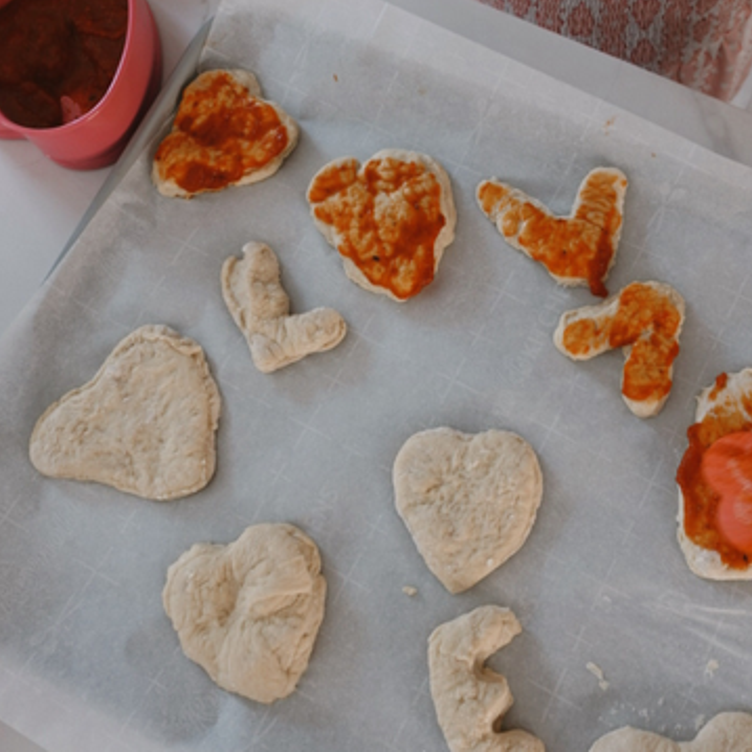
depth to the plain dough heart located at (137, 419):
27.3 inches
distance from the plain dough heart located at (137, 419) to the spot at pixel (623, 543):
10.4 inches
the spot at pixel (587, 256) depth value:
27.8 inches
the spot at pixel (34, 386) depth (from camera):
27.5 inches
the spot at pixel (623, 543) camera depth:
26.6 inches
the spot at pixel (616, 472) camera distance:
27.1 inches
